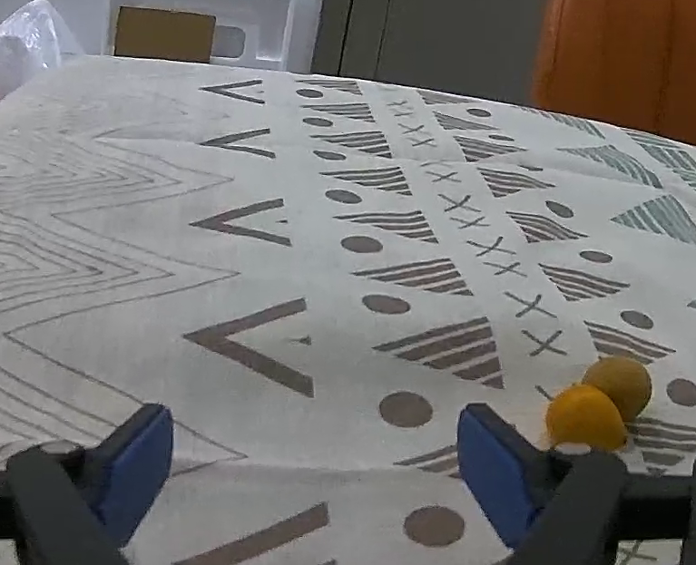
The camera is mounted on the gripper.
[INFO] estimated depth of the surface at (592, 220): 14.4 inches
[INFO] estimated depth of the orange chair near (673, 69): 30.7 inches
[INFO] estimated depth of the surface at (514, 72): 67.2 inches
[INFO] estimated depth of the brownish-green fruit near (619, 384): 9.0 inches
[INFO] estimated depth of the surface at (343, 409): 8.7 inches
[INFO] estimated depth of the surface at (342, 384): 9.0 inches
